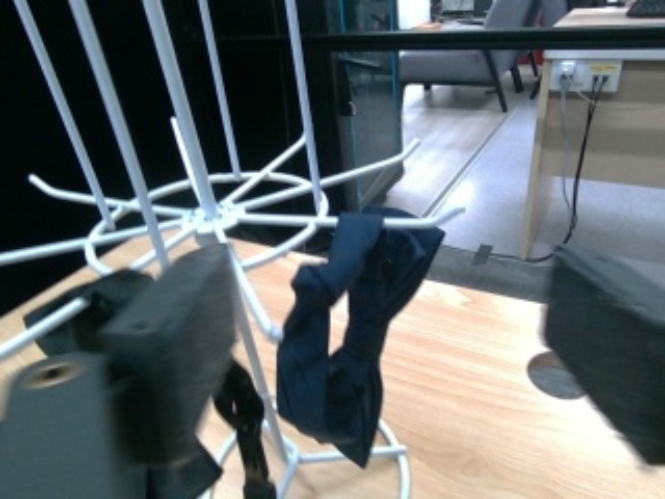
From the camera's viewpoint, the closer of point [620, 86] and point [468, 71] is point [620, 86].
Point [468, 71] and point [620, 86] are 76.8 inches apart.
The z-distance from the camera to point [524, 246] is 61.0 inches.
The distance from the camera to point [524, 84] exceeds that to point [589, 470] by 125.1 inches.
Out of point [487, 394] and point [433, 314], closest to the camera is point [487, 394].
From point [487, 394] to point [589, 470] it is 3.2 inches.
